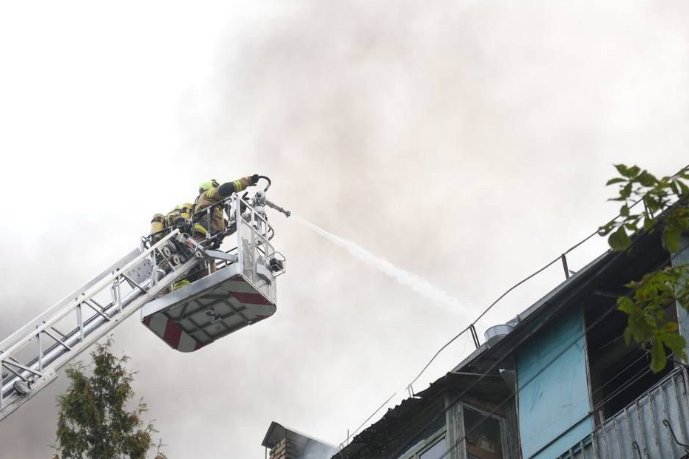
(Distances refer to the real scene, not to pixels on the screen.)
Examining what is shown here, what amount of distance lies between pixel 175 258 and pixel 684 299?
13960 mm

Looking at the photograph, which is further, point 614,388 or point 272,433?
point 272,433

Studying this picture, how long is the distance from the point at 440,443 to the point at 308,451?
23.4ft

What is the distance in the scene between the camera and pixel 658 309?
8440 mm

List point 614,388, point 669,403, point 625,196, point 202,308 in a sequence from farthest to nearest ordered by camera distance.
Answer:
point 202,308 → point 614,388 → point 669,403 → point 625,196

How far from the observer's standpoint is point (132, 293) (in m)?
20.6

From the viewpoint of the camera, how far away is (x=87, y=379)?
22662 mm

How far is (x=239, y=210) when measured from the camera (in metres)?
20.7

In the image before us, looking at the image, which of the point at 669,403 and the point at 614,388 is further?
the point at 614,388

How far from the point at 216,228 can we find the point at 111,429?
14.6 feet

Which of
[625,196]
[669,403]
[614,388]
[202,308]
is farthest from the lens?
[202,308]

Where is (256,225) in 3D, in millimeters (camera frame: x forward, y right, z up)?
(21162, -1585, 67)

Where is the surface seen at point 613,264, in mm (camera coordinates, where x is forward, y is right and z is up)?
(14959, 3407, -449)

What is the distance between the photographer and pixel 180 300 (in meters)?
19.9

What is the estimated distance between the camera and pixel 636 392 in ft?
48.8

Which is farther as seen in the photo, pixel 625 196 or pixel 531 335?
pixel 531 335

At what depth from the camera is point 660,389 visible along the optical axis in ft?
42.3

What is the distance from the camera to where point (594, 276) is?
14864 millimetres

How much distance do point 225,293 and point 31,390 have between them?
11.7 feet

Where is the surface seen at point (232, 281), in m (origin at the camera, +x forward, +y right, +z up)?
(19.68, -1.89, -0.88)

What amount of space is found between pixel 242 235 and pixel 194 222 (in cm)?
146

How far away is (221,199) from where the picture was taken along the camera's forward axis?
21.2 meters

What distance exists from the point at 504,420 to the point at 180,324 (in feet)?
22.1
